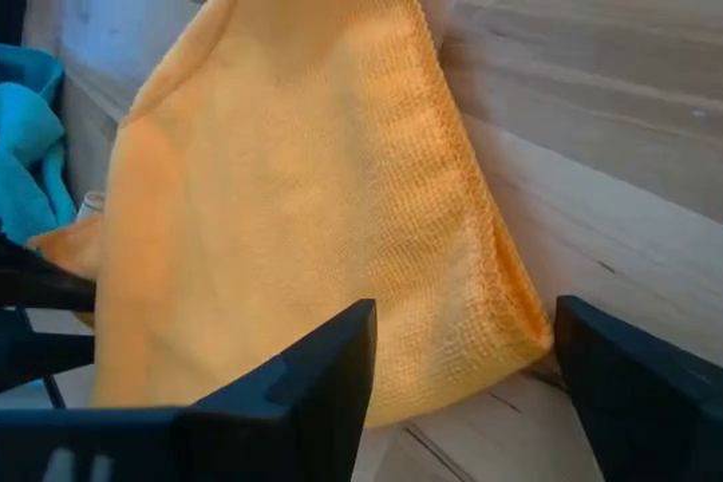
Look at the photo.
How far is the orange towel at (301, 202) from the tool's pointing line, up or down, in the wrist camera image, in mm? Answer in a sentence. It's 14mm up.
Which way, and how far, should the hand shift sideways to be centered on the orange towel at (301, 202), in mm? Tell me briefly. 56mm left.
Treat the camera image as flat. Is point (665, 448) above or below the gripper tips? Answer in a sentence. Point (665, 448) appears below the gripper tips in the camera image.
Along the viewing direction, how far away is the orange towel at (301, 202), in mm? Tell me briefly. Somewhere near 157mm.
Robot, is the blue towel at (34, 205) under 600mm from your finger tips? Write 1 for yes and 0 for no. 1
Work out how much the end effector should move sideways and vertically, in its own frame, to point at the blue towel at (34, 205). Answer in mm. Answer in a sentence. You'd move 285mm left and 25mm down.
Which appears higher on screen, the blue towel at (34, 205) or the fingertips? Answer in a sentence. The blue towel at (34, 205) is higher in the picture.
